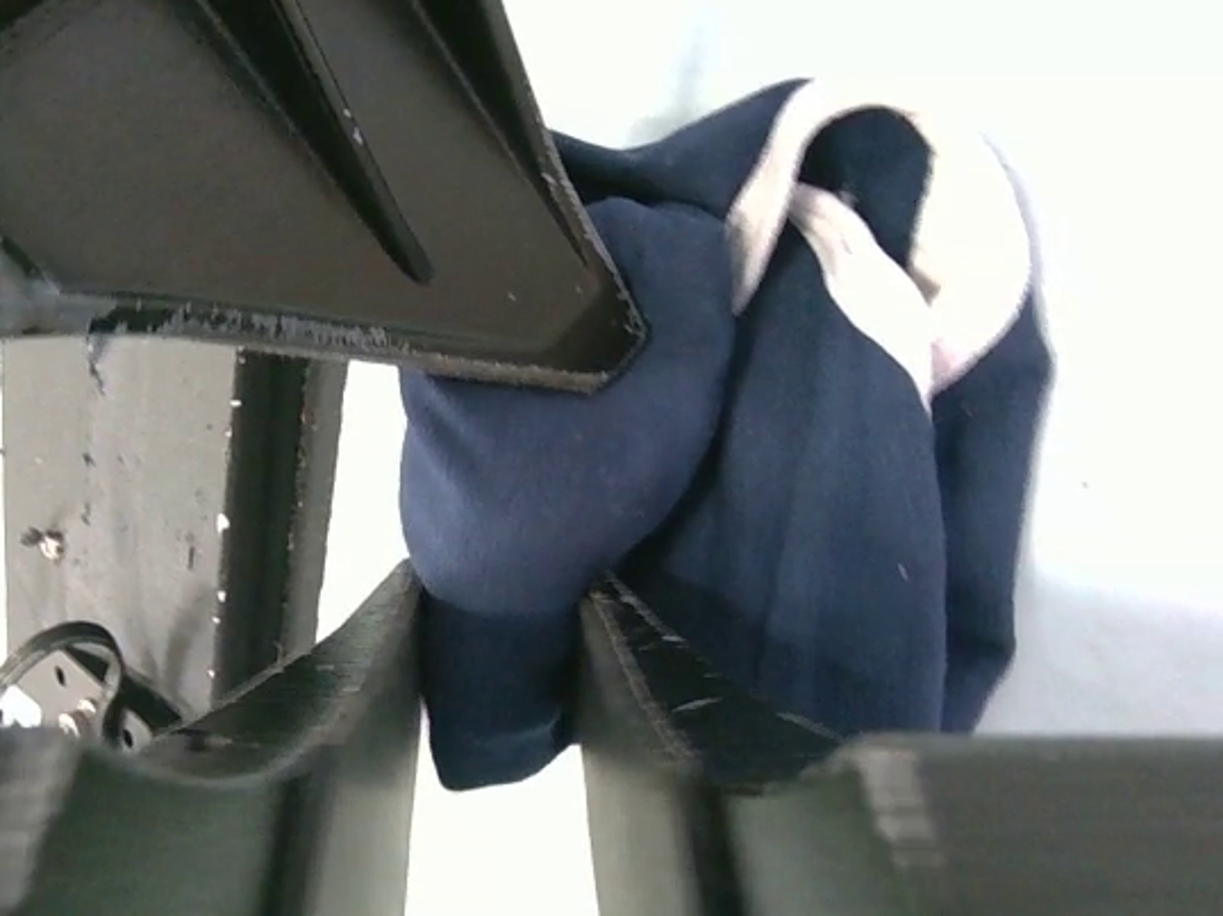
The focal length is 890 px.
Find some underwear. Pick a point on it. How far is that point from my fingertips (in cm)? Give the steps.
Where the fingertips would meet: pixel (498, 579), depth ≈ 14.9 cm
Underwear: pixel (837, 498), depth ≈ 11.2 cm
Forward = object depth - fingertip depth = 11.2 - 14.9 = -3.7 cm
Right of the fingertips ≈ 4.3 cm
Down from the fingertips ≈ -1.4 cm
Distance = √(forward² + right² + down²) = √((-3.7)² + 4.3² + (-1.4)²) = 5.8 cm
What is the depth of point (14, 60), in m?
0.076
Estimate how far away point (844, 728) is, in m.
0.112
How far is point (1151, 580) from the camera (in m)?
0.108
